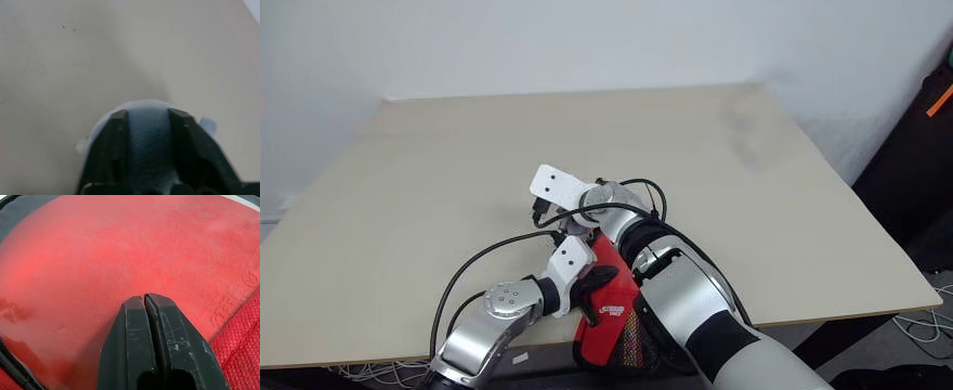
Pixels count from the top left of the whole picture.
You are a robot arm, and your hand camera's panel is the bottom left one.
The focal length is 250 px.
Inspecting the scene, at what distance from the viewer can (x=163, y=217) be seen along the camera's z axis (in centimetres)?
14.5

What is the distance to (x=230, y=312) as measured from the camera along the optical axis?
10.8 cm

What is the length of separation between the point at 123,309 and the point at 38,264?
0.198ft

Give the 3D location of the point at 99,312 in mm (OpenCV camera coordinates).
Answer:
(-13, 8, 105)

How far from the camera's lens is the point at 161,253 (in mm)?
128

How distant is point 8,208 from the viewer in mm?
145

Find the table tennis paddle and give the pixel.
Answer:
(127, 256)

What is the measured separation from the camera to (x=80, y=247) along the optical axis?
0.129 metres

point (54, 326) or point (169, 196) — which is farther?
point (169, 196)

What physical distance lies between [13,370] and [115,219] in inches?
3.82

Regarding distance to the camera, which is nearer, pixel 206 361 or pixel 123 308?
pixel 206 361

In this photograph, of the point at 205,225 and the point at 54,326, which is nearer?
the point at 54,326

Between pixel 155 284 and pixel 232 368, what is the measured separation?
0.152 ft

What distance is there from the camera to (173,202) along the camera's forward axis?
0.502 feet

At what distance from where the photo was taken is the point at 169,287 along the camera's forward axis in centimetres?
11.5

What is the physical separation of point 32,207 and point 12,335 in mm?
87

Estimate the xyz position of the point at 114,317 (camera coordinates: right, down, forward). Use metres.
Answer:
(-0.006, 0.010, 0.103)

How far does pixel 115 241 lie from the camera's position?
133mm
